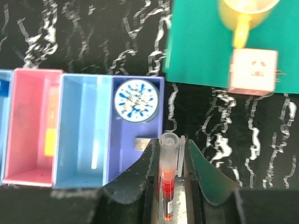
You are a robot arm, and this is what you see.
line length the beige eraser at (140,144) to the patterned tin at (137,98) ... 8.3 cm.
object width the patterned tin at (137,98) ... 6.1 cm.
